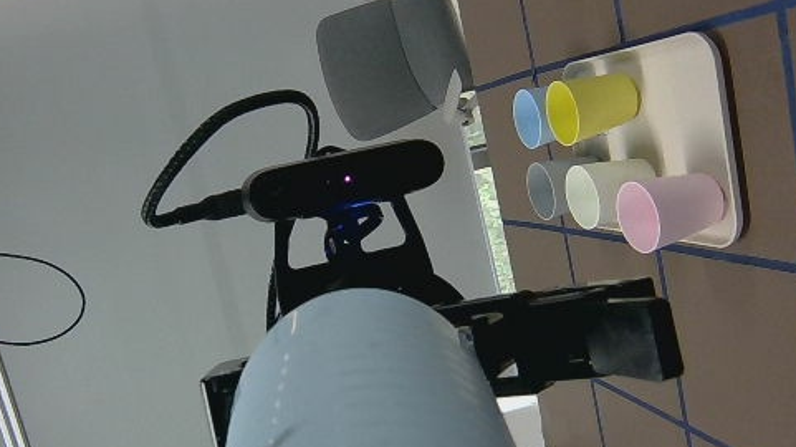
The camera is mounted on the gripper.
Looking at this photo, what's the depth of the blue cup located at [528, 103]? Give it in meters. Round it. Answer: 0.98 m
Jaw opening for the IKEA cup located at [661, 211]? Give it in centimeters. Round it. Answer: 6 cm
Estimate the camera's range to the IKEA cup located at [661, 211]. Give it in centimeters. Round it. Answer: 77 cm
